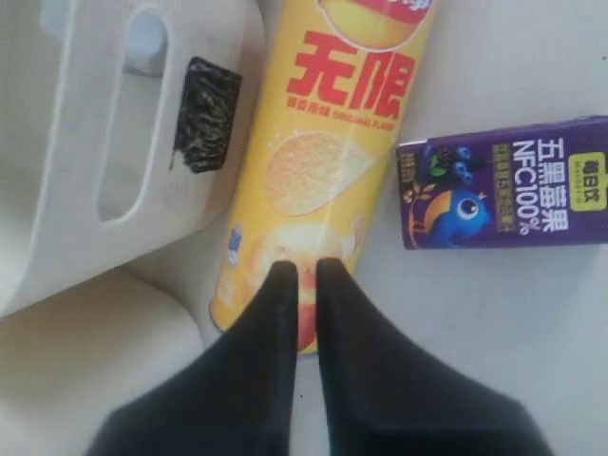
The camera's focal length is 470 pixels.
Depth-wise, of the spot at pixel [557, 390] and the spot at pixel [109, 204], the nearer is the spot at pixel [109, 204].
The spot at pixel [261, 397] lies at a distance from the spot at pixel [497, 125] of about 19.3 centimeters.
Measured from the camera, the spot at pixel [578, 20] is 20.5 centimeters away.
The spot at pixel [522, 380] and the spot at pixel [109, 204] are 20.2 centimeters apart.
